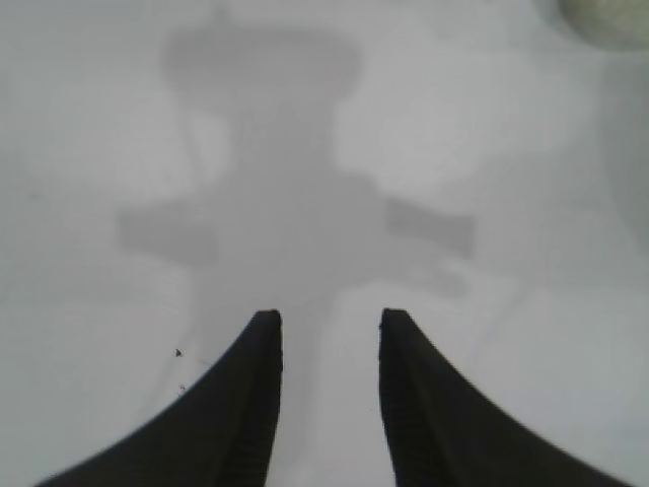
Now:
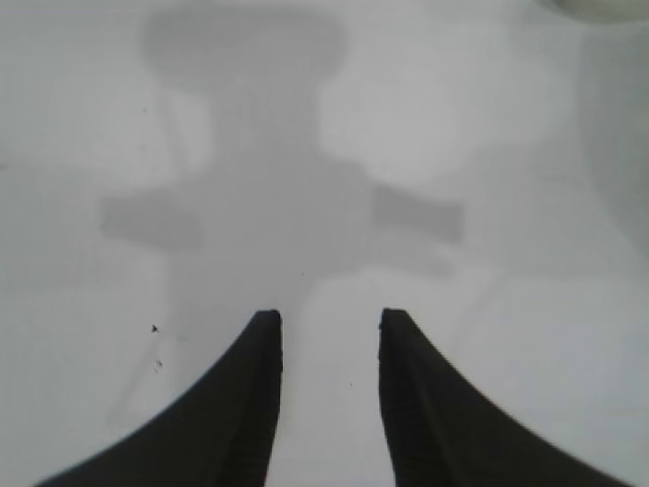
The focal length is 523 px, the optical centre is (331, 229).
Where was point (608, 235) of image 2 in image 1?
[626, 259]
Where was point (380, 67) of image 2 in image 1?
[397, 87]
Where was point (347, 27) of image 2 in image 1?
[365, 48]
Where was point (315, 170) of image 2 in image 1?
[331, 188]
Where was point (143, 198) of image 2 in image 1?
[160, 213]
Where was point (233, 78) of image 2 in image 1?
[251, 96]
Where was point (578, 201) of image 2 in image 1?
[595, 223]
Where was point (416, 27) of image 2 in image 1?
[433, 49]
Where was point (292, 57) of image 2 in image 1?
[310, 76]
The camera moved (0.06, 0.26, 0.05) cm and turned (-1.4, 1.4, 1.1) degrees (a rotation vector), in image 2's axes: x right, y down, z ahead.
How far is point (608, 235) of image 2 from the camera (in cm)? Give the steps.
Match in image 1: (626, 259)
Lens distortion: small
With the camera's turn undone = (626, 259) rotated by (1.4, -1.4, -1.1) degrees = (609, 240)
Shift in y = 240 − 235 = 5 px, too small to triangulate
Estimated depth ≈ 25.7 cm
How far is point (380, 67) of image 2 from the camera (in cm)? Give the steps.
Match in image 1: (397, 87)
Lens distortion: small
With the camera's turn undone = (397, 87) rotated by (1.4, -1.4, -1.1) degrees = (382, 72)
Shift in y = 72 − 67 = 5 px, too small to triangulate
Estimated depth ≈ 24.1 cm
